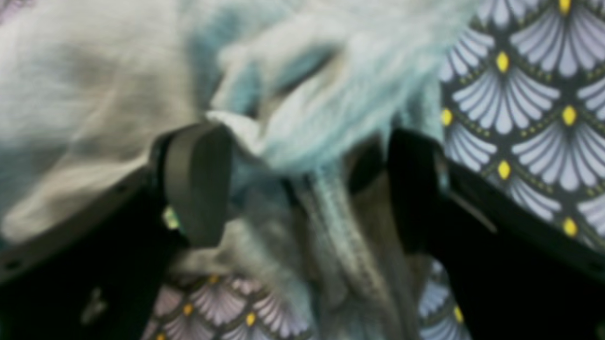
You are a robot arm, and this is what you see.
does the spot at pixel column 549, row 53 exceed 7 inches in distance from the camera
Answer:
no
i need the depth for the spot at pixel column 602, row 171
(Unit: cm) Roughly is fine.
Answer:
10 centimetres
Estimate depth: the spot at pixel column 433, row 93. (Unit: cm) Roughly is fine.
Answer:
12 centimetres
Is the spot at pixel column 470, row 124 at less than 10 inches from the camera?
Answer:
yes
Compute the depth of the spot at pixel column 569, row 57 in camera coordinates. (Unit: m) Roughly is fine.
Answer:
0.10 metres
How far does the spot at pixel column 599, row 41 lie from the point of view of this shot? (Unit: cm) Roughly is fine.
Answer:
10 centimetres
